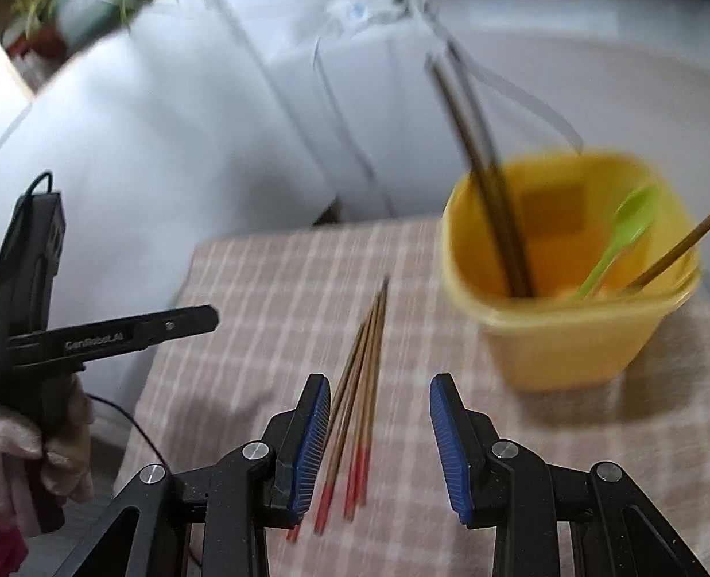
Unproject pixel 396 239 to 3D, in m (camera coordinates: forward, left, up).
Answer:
(0.385, -0.045, 0.054)

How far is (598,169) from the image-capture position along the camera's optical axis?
0.178 meters

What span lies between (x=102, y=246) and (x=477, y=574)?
22.31 inches

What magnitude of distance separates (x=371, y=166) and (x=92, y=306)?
491mm

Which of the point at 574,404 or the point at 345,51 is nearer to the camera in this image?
the point at 574,404

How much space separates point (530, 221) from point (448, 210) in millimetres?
75

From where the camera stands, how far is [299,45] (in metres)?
0.459

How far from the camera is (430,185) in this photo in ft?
1.623

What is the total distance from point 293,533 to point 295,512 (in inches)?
9.65

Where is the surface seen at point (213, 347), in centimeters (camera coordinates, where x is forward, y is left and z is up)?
(40.4, 17.3, -7.1)

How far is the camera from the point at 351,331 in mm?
342

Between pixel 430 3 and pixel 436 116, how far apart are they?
22.0 centimetres

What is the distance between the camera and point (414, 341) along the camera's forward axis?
0.309 m

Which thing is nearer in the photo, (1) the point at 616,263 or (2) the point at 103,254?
(1) the point at 616,263

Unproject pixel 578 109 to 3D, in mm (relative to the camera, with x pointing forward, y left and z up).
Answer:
(241, -197, 163)

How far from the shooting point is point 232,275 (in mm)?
466

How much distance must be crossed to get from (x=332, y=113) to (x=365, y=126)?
6.2 centimetres

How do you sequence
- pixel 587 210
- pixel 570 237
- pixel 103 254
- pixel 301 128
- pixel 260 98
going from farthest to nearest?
pixel 301 128
pixel 260 98
pixel 103 254
pixel 570 237
pixel 587 210

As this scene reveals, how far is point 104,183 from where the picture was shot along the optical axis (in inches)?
14.97

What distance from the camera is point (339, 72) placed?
0.405 metres

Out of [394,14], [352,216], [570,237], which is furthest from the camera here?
[352,216]

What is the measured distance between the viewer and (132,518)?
0.172ft

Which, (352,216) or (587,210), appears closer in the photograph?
(587,210)
